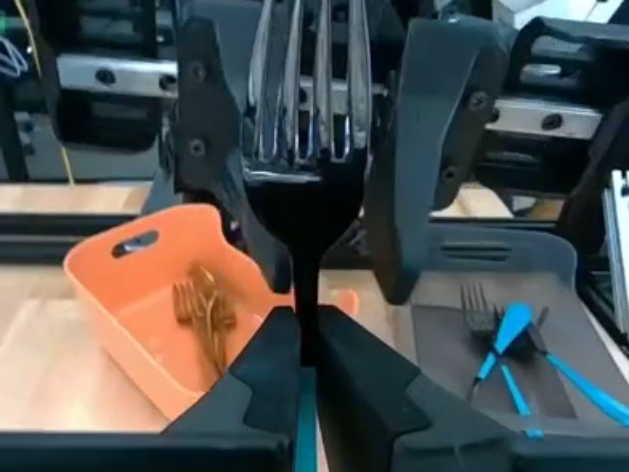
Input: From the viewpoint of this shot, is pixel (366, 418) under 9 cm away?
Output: yes
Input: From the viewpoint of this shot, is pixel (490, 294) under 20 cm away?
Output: no
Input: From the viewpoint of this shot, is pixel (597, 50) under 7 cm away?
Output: no
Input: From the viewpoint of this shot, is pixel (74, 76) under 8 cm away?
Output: no
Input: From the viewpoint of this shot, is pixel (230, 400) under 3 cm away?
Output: no
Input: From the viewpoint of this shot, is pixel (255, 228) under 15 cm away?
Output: yes
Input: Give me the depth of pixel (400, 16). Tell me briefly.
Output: Close to 16.5 cm.
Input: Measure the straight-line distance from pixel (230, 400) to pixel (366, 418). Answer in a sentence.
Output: They're about 1.8 cm apart.
